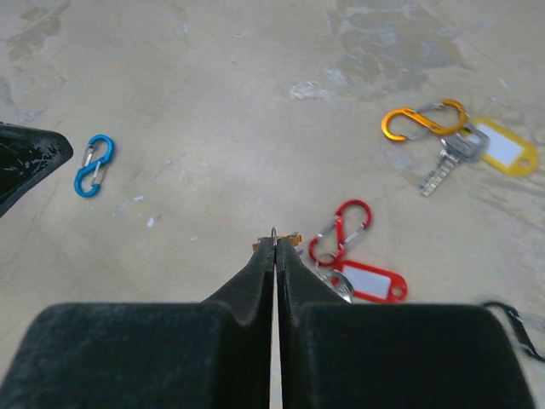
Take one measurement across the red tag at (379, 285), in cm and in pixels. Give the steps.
Physical size ~ 3.9 cm
Endpoints: (345, 276), (407, 293)
Size in pixels = sqrt((407 - 345)**2 + (293 - 276)**2) = 64 px
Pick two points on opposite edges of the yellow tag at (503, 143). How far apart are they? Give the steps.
Physical size ~ 2.4 cm
Endpoints: (490, 165), (511, 131)
Size in pixels = sqrt((511 - 490)**2 + (165 - 131)**2) = 40 px
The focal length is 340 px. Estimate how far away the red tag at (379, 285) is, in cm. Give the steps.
Depth = focal length * physical size / size in pixels = 340 * 3.9 / 64 = 20.7 cm
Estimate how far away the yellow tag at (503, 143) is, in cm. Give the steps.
Depth = focal length * physical size / size in pixels = 340 * 2.4 / 40 = 20.4 cm
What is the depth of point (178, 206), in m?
0.250
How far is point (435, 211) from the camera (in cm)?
21.4
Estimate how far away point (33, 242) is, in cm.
27.3
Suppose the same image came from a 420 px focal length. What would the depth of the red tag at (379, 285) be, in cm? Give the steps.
Depth = focal length * physical size / size in pixels = 420 * 3.9 / 64 = 25.6 cm
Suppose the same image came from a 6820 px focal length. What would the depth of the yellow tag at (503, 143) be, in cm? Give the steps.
Depth = focal length * physical size / size in pixels = 6820 * 2.4 / 40 = 409.2 cm
